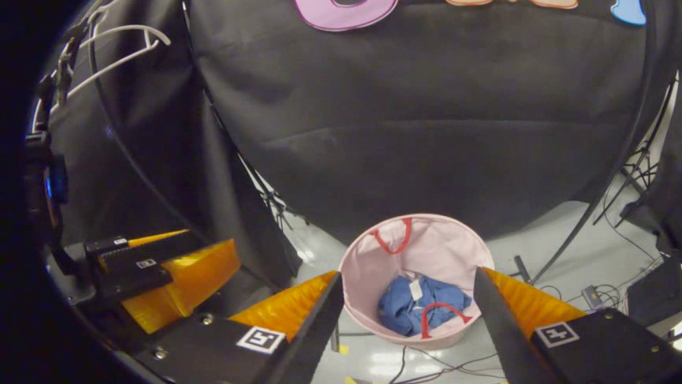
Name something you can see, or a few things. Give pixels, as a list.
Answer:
- blue garment (403, 306)
- hamper (442, 251)

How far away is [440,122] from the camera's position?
1.956 feet

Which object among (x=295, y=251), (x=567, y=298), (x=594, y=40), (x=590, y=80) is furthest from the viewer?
(x=295, y=251)

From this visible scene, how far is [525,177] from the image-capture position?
65.4 cm

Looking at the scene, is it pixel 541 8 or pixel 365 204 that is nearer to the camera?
pixel 541 8

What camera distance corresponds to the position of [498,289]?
0.337 ft

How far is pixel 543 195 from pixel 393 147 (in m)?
0.595

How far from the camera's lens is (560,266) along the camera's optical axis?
28.77 inches

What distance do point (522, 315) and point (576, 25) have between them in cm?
70.5

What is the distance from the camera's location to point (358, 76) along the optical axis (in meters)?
0.569

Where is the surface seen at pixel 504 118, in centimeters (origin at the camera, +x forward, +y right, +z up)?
(53.2, 42.0, 21.9)

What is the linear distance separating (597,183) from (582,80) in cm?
55.6

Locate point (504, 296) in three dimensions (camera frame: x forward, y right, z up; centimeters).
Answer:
(9.5, 7.5, -6.2)

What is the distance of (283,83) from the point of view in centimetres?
60.9

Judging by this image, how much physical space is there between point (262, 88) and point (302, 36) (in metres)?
0.193

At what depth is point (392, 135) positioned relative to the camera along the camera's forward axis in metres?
0.661

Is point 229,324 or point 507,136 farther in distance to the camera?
point 507,136

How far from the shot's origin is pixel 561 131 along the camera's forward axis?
491mm
